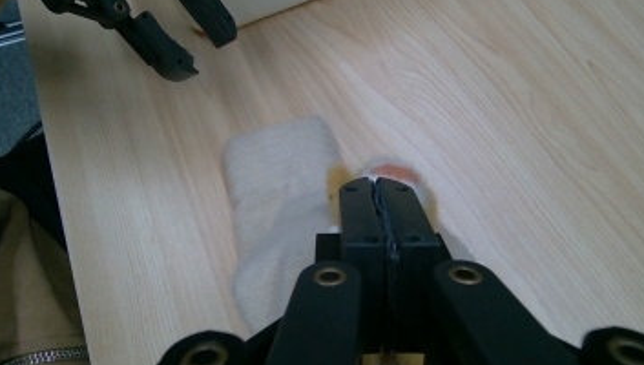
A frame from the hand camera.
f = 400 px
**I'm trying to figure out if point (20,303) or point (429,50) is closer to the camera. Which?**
point (20,303)

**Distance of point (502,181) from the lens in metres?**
0.273 m

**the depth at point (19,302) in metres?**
0.262 m

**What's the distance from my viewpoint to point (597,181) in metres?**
0.271 m

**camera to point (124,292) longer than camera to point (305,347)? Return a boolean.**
true

